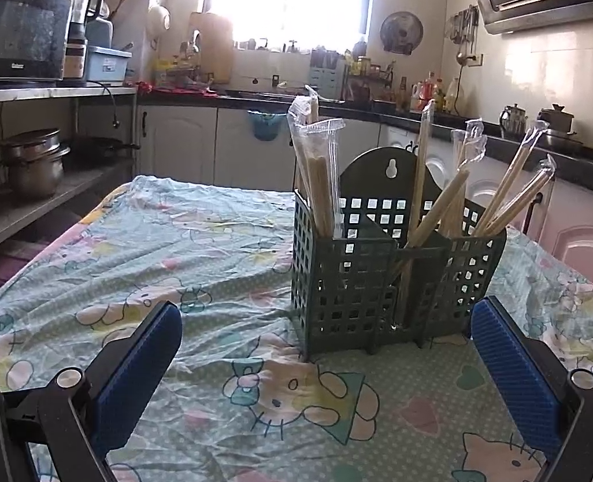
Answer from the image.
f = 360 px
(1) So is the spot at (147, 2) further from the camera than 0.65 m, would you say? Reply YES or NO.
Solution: YES.
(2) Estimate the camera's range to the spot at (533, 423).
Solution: 0.064 m.
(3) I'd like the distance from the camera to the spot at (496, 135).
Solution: 1.165 m.
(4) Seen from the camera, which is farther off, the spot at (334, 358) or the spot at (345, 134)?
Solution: The spot at (345, 134).
